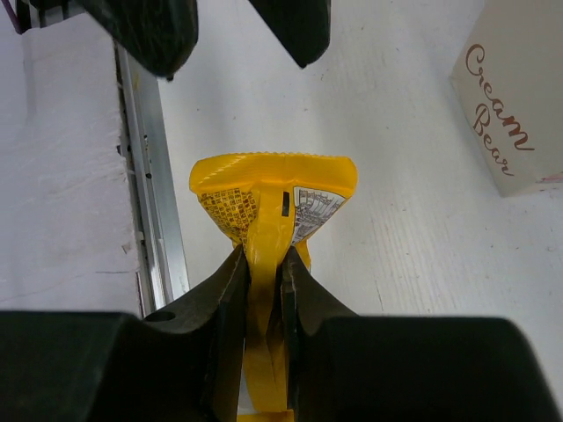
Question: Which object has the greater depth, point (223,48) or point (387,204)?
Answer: Point (223,48)

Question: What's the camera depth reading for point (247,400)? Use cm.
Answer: Around 14 cm

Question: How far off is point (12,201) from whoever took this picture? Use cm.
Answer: Around 35 cm

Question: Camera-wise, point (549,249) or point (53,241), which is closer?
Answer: Point (549,249)

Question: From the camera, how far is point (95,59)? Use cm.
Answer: Around 36 cm

